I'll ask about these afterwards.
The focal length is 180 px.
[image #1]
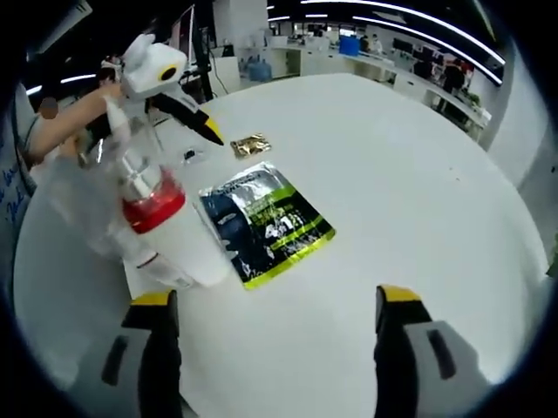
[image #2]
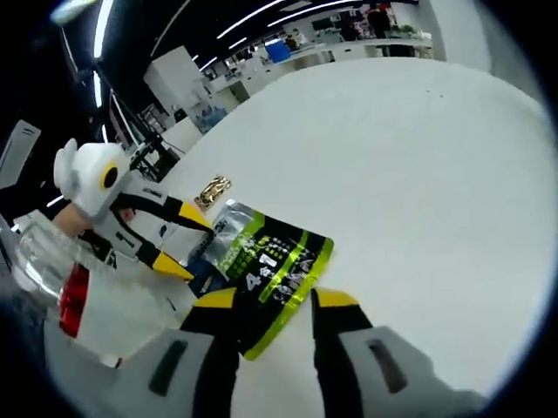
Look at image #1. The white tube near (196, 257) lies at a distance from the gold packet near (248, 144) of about ten inches.
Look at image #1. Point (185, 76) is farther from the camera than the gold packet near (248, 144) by four inches.
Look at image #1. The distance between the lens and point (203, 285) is seven inches.
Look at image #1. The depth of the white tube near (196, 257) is five inches.
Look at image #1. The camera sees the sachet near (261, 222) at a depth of eight inches.
